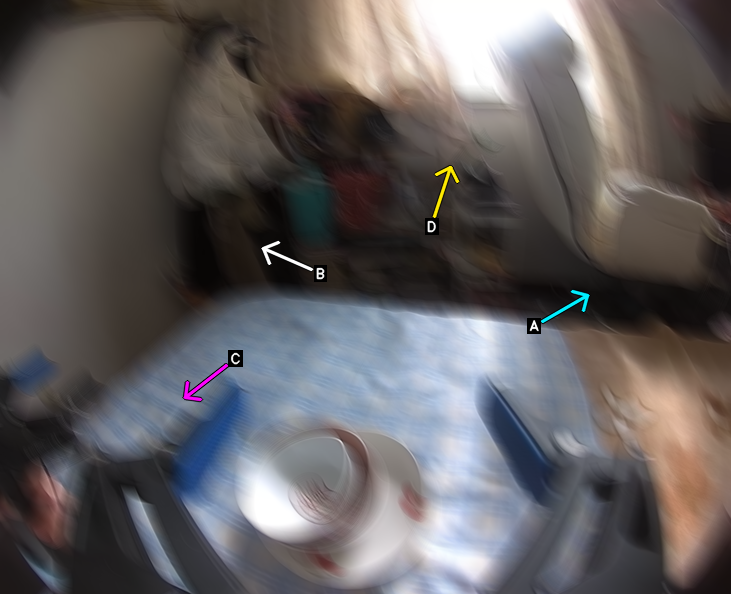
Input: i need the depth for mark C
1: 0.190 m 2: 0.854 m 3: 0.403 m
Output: 3
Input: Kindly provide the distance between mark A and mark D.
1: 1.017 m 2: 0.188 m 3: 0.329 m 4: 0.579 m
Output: 1
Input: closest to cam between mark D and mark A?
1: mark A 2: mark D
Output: 2
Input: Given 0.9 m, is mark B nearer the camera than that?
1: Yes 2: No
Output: 2
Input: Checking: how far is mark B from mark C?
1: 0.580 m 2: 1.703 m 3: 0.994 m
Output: 3
